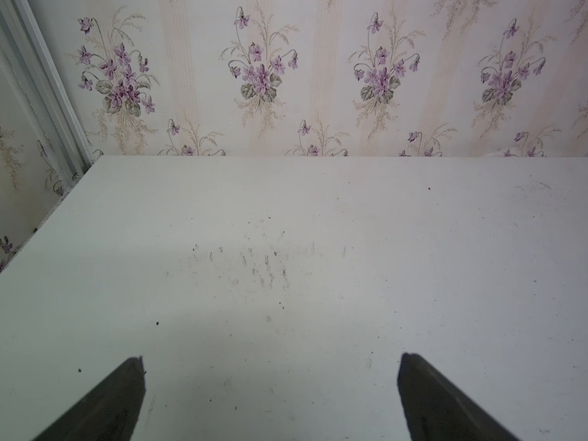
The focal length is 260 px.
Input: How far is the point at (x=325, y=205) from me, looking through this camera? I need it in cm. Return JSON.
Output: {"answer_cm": 38.1}
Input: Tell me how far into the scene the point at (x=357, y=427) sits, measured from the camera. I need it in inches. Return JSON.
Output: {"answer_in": 7.5}
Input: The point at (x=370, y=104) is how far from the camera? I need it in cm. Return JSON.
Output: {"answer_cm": 48.9}
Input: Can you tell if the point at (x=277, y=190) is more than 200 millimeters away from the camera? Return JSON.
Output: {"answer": true}
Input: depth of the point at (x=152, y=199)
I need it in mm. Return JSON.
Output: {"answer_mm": 358}
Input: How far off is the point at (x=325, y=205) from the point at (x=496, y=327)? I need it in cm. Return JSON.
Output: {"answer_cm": 22.1}
